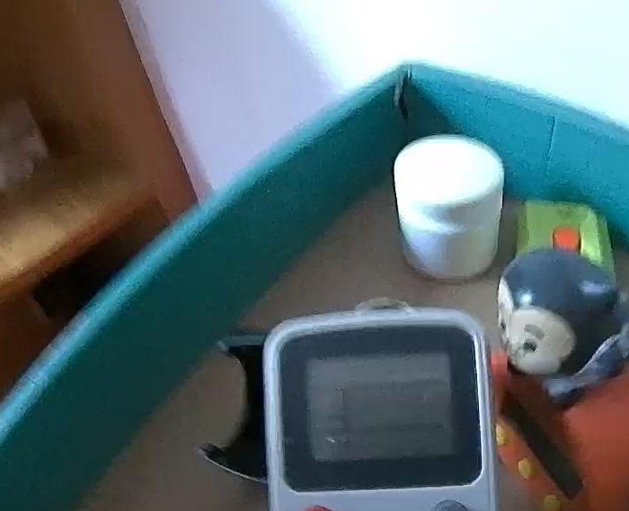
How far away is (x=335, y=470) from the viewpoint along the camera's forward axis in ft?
0.401

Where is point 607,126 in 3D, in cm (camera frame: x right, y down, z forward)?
(11.5, -5.9, 20.1)

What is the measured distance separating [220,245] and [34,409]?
0.299 feet

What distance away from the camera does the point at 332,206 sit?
0.830 ft

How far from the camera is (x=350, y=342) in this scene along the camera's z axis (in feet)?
0.429

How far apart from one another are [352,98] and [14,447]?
0.649 ft

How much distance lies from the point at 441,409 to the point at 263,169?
13.0 centimetres

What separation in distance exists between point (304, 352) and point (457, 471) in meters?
0.046

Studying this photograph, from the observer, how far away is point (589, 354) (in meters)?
0.120

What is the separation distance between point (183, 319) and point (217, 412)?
0.037 meters

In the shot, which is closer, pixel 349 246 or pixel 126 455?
pixel 126 455

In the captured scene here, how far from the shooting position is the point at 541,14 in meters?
0.231

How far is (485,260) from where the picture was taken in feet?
0.720

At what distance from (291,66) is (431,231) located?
0.209 meters

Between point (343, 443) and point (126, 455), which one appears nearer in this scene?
point (343, 443)

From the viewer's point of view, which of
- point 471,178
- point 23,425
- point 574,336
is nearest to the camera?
point 574,336

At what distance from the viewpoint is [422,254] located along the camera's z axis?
21.8cm

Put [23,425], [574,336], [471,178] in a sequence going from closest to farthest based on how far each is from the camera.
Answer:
[574,336]
[23,425]
[471,178]

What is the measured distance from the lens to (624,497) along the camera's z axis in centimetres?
11.9

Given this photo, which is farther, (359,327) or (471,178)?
(471,178)

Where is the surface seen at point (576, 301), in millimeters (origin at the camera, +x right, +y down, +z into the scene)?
(60, 9, 118)

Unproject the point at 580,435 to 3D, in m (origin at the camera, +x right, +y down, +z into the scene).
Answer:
(0.068, 0.044, 0.124)

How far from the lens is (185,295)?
0.672ft
